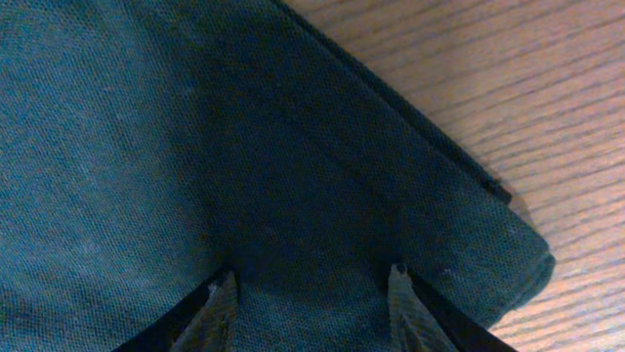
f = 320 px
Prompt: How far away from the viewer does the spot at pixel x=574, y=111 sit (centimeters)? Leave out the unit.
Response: 9

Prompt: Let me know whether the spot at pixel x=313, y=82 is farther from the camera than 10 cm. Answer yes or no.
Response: No

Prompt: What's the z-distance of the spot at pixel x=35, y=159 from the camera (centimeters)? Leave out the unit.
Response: 9

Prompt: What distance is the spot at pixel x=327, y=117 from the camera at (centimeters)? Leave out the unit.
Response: 8

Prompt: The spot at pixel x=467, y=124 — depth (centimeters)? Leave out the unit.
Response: 9

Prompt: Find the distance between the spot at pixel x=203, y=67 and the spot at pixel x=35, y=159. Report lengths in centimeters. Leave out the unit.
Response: 5

